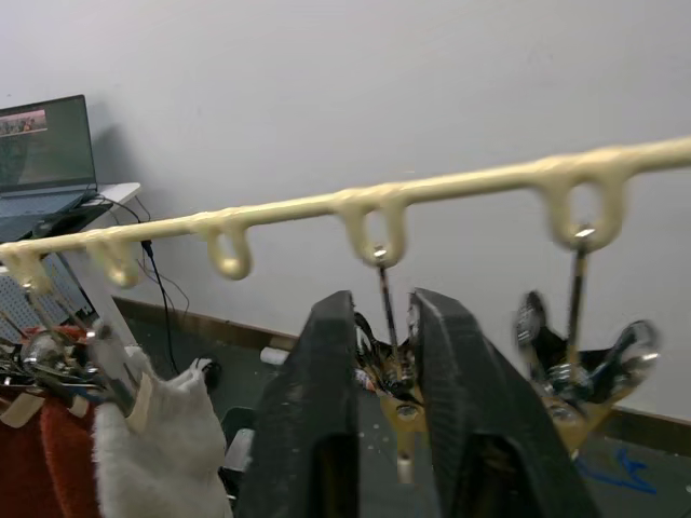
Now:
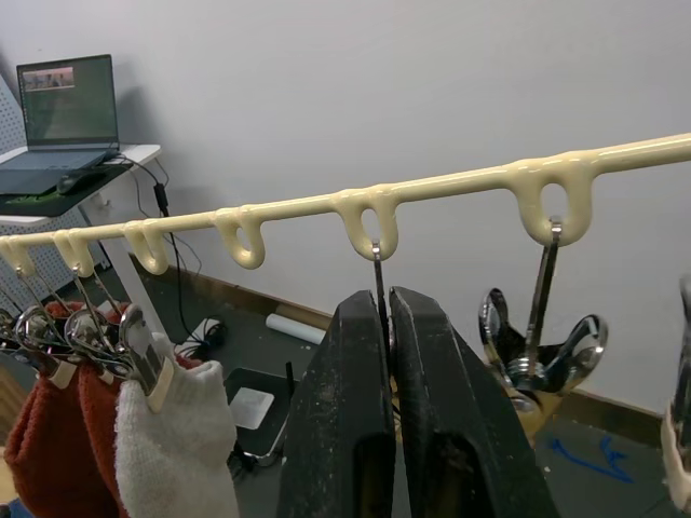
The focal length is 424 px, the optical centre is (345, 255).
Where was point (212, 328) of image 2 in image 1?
[204, 368]
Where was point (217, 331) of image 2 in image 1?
[210, 371]
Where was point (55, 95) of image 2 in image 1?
[27, 139]
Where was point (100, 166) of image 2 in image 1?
[78, 208]
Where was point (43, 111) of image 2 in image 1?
[16, 157]
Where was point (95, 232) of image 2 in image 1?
moved
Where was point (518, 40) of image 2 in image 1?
[497, 53]
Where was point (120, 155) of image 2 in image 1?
[99, 196]
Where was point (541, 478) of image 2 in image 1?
on the gripper
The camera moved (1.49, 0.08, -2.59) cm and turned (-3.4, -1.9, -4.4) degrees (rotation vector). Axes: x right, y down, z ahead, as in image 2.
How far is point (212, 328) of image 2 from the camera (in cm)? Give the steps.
Match in image 1: (204, 368)
Lens distortion: small
Corrected for the turn = (204, 368) rotated by (3.4, 1.9, 4.4) degrees = (214, 330)
Parallax in x = 214 - 212 = 2 px, too small to triangulate
Estimated depth ≈ 116.8 cm
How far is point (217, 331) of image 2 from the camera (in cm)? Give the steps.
Match in image 1: (210, 371)
Lens distortion: small
Corrected for the turn = (210, 371) rotated by (3.4, 1.9, 4.4) degrees = (220, 334)
Parallax in x = 220 - 217 = 3 px, too small to triangulate
Estimated depth ≈ 117.5 cm
